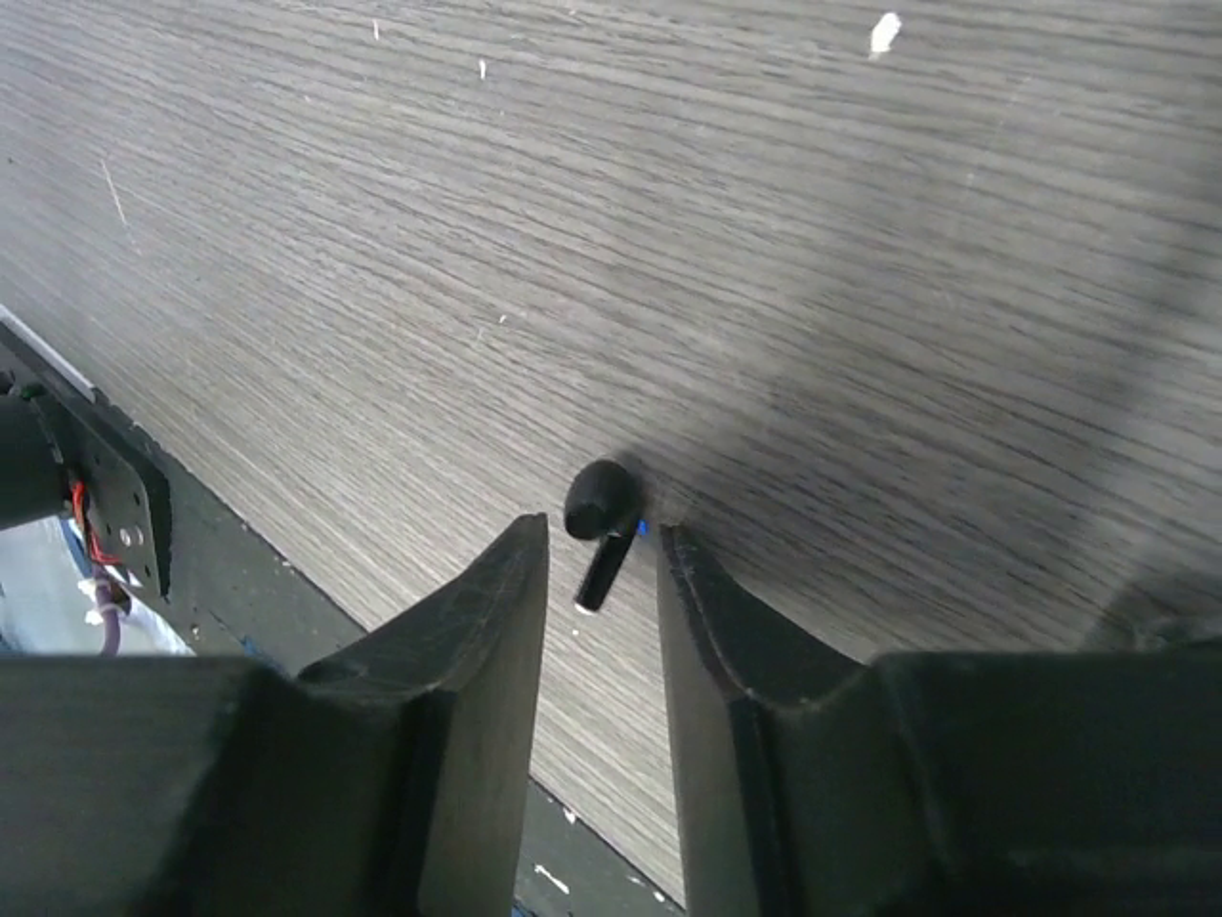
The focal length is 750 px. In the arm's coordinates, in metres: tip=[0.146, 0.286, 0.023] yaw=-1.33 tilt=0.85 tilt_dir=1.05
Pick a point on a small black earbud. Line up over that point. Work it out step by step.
Small black earbud: at (604, 505)
Spot straight below the gripper: (611, 541)
Error right in the image ~ 0.002 m
Error up in the image ~ 0.010 m
Image right, in the arm's axes = (cos(yaw), sin(yaw)) = (cos(-1.33), sin(-1.33)) = (0.238, -0.971)
Image up, in the arm's axes = (-sin(yaw), cos(yaw)) = (0.971, 0.238)
Move = error right * image right + error up * image up = 0.002 * (0.238, -0.971) + 0.010 * (0.971, 0.238) = (0.010, 0.000) m
New position = tip + move = (0.146, 0.286) + (0.010, 0.000) = (0.156, 0.286) m
Distance to move = sqrt(0.010**2 + 0.000**2) = 0.010 m
Lined up before moving (within 0.02 m)? 0.010 < 0.02, so yes
